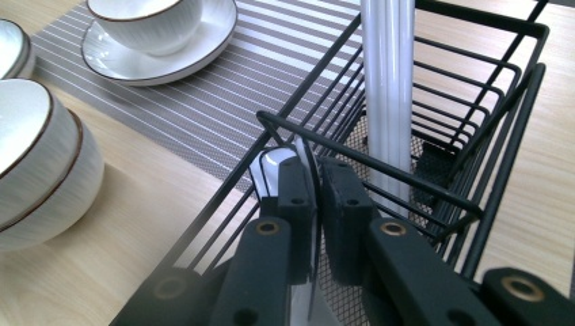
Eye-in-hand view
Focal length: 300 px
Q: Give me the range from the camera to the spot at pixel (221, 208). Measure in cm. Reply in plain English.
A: The spot at pixel (221, 208) has a depth from the camera of 24.6 cm.
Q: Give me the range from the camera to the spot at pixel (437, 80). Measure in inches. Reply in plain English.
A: The distance from the camera to the spot at pixel (437, 80) is 11.8 in.
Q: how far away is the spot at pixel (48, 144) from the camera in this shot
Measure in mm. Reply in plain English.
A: Along the camera's viewing axis, the spot at pixel (48, 144) is 184 mm out.
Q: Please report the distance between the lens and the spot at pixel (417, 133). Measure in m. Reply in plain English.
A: The distance from the camera to the spot at pixel (417, 133) is 0.265 m.
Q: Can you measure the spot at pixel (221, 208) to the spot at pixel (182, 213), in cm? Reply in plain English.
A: The distance of the spot at pixel (221, 208) from the spot at pixel (182, 213) is about 3.4 cm.
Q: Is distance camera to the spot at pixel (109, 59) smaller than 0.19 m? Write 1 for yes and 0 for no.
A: 0
